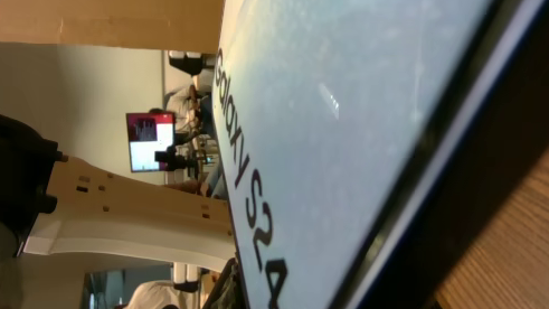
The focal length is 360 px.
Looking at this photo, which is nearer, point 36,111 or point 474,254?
point 474,254

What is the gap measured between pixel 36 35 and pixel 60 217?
0.615 m

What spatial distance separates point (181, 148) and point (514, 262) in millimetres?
2526

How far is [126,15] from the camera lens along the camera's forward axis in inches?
28.30

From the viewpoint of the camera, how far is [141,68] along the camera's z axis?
144.99 inches

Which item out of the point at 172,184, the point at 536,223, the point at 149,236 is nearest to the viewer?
the point at 536,223

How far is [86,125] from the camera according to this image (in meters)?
3.656

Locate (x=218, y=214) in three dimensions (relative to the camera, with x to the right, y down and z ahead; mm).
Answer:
(-52, 55, 336)

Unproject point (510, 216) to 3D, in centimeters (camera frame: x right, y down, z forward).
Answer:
(17.5, 4.6, 27.2)

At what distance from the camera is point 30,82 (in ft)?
11.206

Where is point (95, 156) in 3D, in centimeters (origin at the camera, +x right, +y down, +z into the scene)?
(-182.5, 1.6, 365.2)

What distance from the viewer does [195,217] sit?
0.318 meters

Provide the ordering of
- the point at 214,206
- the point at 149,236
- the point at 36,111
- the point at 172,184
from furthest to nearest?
the point at 36,111 > the point at 172,184 > the point at 214,206 > the point at 149,236

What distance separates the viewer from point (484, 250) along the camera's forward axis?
0.966 ft

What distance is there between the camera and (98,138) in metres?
3.681

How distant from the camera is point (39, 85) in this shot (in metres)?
3.451

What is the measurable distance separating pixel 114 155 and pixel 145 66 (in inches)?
38.09

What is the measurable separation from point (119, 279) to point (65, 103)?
74.48 inches

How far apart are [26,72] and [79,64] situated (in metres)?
0.485

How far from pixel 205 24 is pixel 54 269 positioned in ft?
13.737

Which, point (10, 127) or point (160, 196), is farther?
point (160, 196)

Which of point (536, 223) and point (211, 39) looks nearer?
point (536, 223)

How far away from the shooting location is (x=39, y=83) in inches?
135.57
